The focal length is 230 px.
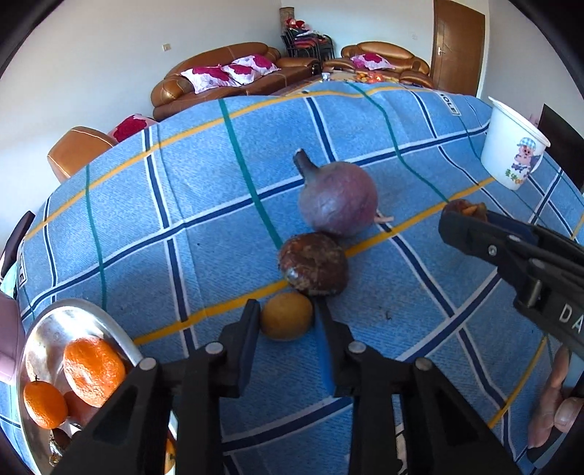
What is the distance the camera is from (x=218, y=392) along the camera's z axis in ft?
0.207

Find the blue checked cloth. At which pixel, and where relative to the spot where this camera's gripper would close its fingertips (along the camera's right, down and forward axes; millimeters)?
(183,190), offset (-86, -85, 39)

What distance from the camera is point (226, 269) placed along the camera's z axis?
14.7cm

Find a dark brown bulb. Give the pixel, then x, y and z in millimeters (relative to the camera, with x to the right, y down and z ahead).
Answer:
[313,264], at (14, 7, 116)

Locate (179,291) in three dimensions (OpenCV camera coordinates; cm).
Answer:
(-7.4, 2.9, 14.0)

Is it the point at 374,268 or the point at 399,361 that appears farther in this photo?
the point at 374,268

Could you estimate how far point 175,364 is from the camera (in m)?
0.071

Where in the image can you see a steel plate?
[47,329]

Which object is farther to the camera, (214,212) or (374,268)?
(214,212)

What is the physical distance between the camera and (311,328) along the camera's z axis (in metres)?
0.120

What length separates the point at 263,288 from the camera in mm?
138

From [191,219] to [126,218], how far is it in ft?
0.214

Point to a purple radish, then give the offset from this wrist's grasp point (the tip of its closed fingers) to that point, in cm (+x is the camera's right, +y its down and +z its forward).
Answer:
[338,199], offset (2.9, -6.3, -1.1)

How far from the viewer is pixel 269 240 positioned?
0.158 metres

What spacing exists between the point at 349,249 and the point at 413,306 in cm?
5.8

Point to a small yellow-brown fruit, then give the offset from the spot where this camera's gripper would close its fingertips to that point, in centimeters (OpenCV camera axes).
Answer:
(287,316), offset (0.1, -0.2, -2.4)

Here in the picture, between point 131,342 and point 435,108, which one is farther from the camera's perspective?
point 435,108

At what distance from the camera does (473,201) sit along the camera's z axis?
162 mm

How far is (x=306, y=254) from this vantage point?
0.389 feet

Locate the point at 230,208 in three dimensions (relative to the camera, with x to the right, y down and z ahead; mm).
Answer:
(-45, -34, 176)

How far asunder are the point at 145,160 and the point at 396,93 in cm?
28.3

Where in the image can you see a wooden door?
(458, 44)

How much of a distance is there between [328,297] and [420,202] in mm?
121
